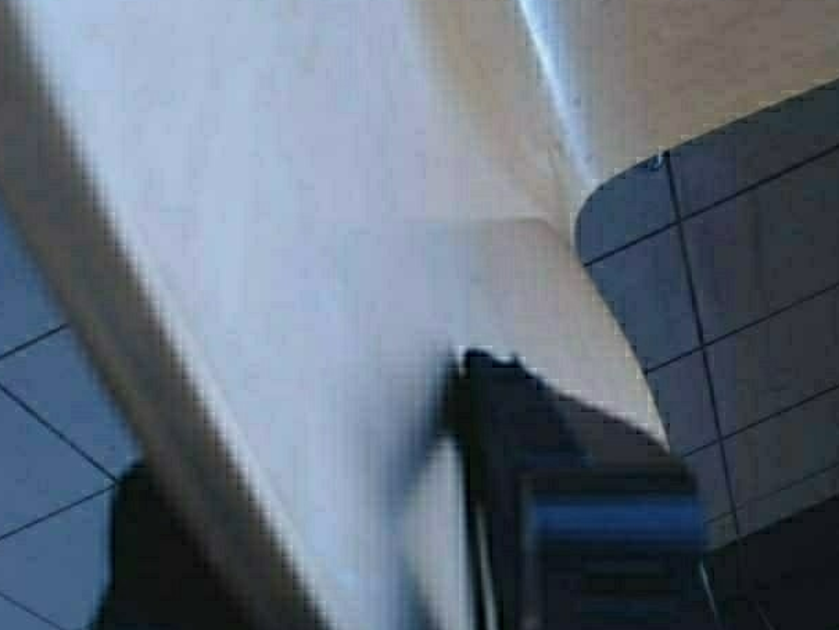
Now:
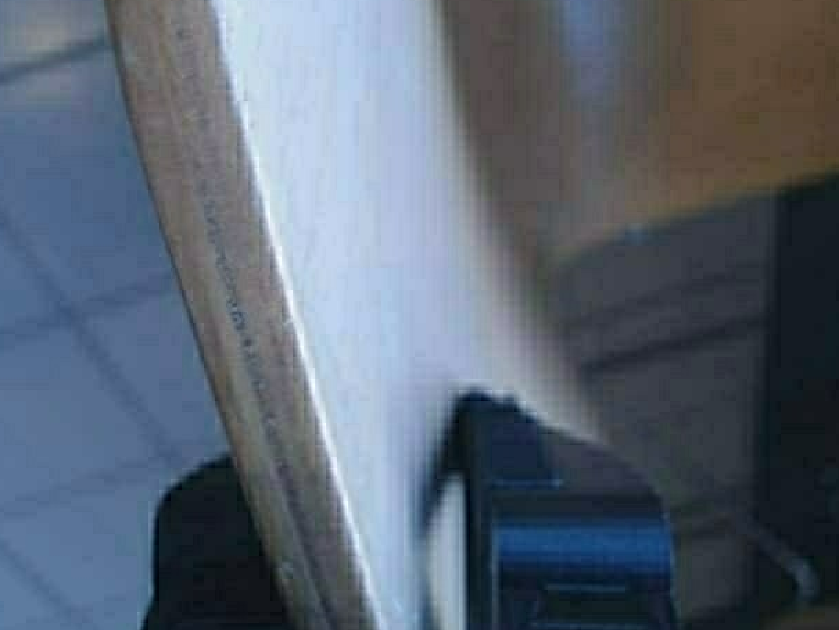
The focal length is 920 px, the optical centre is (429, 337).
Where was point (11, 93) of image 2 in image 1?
out of view
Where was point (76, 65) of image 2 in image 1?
out of view
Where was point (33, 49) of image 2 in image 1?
out of view
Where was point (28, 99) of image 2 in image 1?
out of view
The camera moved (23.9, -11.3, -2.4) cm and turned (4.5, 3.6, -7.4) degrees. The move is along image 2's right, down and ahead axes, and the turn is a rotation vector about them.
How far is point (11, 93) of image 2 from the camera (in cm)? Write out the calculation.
Same point in image 1: out of view, so can't triangulate
Depth by eye ≈ 82.5 cm
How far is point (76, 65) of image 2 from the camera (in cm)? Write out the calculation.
Same point in image 1: out of view, so can't triangulate
Depth by eye ≈ 82.2 cm
